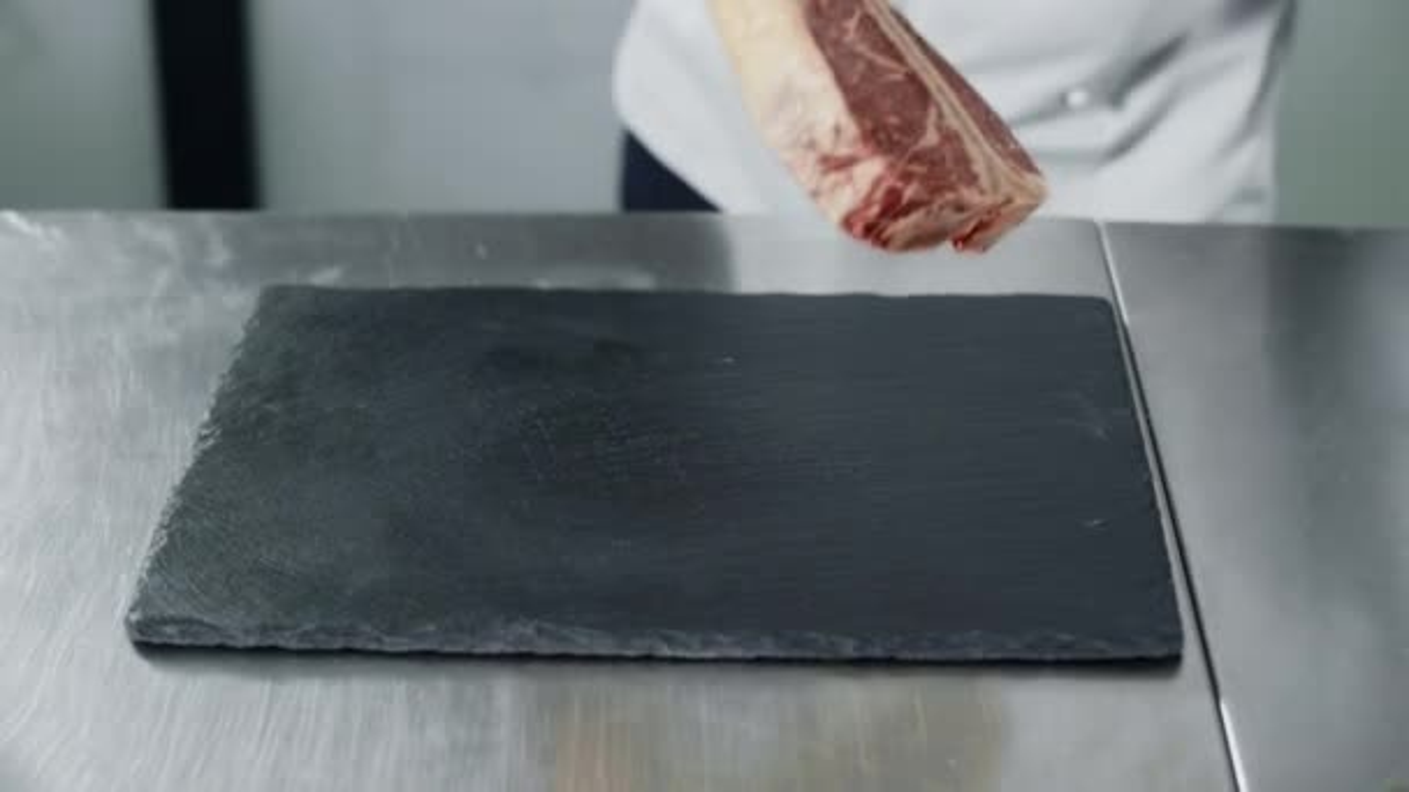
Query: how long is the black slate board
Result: It comes to about 0.40 metres.
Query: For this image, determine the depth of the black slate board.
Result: It's about 1.26 metres away.
